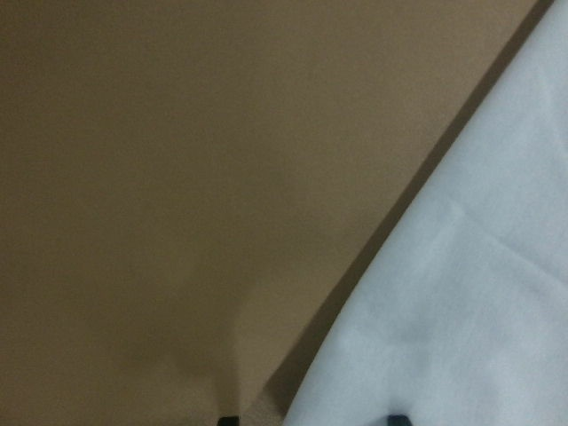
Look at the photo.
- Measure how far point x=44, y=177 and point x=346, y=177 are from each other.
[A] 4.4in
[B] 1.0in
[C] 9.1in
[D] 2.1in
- A
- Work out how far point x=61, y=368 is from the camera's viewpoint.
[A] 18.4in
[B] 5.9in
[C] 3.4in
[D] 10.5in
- B
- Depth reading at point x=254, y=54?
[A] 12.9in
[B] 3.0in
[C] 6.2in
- C
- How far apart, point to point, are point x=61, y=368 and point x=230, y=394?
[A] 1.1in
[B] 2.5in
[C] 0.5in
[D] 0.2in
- B
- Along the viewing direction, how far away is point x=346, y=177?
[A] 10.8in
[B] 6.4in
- B
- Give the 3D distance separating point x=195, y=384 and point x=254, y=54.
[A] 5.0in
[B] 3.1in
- A
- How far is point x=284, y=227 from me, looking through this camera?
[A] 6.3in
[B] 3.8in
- A
